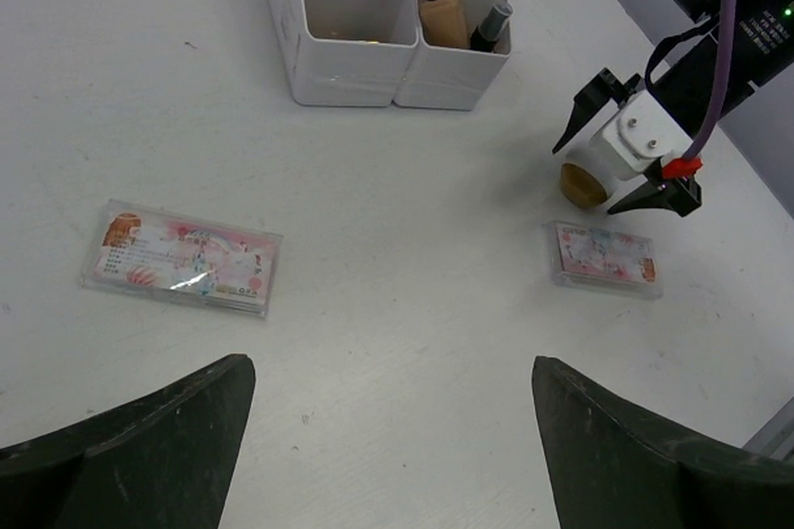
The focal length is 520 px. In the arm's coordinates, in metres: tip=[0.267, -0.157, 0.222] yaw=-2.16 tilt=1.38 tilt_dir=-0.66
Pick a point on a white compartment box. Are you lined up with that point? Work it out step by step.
White compartment box: at (343, 87)
Going straight down, the gripper lands at: (288, 480)
Offset right in the image ≈ 0.004 m
Offset up in the image ≈ 0.316 m
Image right, in the arm's axes = (cos(yaw), sin(yaw)) = (cos(-2.16), sin(-2.16)) = (-0.556, -0.831)
Image up, in the arm's axes = (-sin(yaw), cos(yaw)) = (0.831, -0.556)
Move = offset right · image right + offset up · image up = 0.004 · (-0.556, -0.831) + 0.316 · (0.831, -0.556) = (0.260, -0.179) m
Goal = tip + move = (0.267, -0.157) + (0.260, -0.179) = (0.527, -0.336) m
Length of the move = √(0.260² + (-0.179)²) = 0.316 m
Lined up (within 0.02 m)? 0.316 ≥ 0.02, so no
